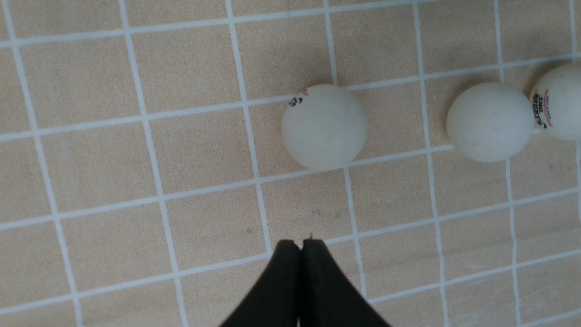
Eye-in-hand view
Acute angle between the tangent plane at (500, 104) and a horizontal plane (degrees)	34
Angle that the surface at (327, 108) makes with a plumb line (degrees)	60
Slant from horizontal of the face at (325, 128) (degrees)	15
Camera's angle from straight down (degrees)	13
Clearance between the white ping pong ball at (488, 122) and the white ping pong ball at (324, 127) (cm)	5.0
